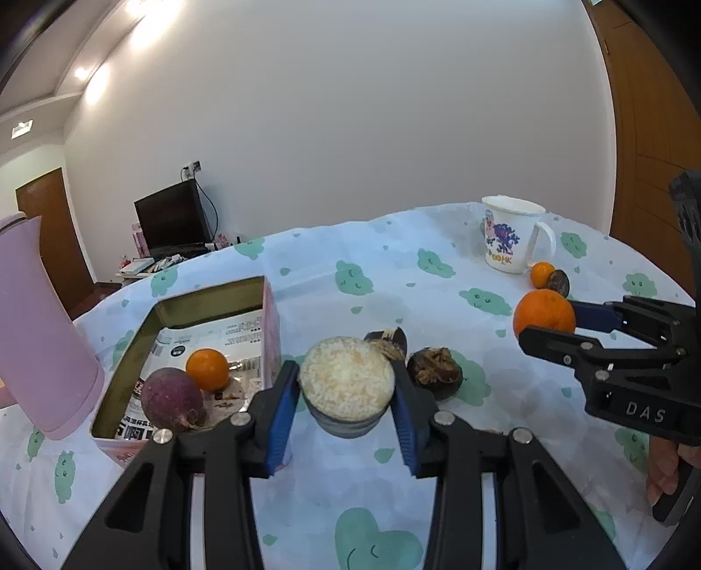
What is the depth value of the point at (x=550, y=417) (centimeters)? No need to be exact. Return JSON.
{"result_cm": 14}
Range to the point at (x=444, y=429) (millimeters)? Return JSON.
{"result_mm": 71}
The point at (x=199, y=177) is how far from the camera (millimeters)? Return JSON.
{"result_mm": 1471}
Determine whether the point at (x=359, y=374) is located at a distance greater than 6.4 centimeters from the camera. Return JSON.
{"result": true}
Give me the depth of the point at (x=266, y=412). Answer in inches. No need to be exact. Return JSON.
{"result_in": 3}
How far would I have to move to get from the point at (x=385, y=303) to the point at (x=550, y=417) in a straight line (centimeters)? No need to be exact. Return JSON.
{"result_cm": 21}
